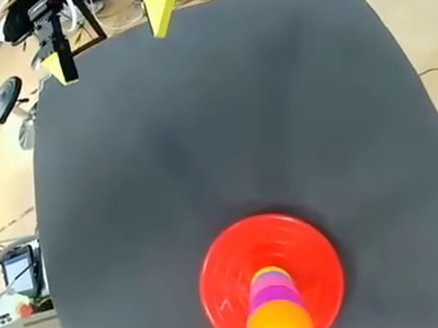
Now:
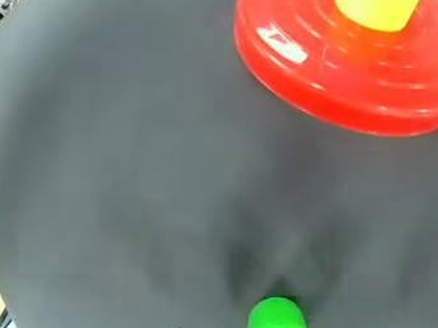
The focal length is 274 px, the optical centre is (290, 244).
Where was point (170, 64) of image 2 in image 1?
[173, 273]
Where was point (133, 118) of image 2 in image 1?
[151, 294]
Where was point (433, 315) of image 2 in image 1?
out of view
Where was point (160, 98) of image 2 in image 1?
[165, 292]
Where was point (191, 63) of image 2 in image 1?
[182, 279]
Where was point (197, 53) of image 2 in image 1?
[187, 274]
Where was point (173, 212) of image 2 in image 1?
out of view
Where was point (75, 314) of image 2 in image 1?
out of view
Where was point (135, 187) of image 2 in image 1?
[148, 326]
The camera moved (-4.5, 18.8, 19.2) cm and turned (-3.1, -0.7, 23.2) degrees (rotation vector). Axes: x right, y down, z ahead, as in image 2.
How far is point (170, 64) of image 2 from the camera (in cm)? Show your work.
Same point in image 1: (173, 273)
Lens distortion: too large to triangulate
Depth by eye ≈ 13.2 cm
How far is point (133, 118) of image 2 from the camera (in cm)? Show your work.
Same point in image 1: (151, 294)
Lens distortion: too large to triangulate
Depth by eye ≈ 13.1 cm
